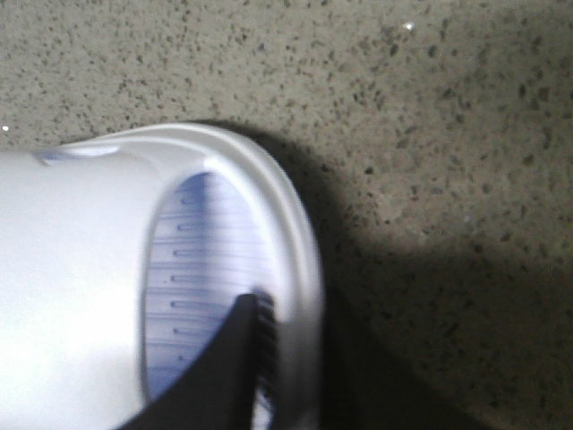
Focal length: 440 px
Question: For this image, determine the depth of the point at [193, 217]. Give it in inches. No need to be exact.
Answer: 5 in

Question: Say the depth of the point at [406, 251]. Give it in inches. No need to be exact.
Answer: 5 in

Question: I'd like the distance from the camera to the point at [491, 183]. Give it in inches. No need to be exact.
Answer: 4 in

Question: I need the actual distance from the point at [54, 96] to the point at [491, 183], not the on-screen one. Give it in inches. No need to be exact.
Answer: 7 in

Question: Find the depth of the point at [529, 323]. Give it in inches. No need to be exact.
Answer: 4 in

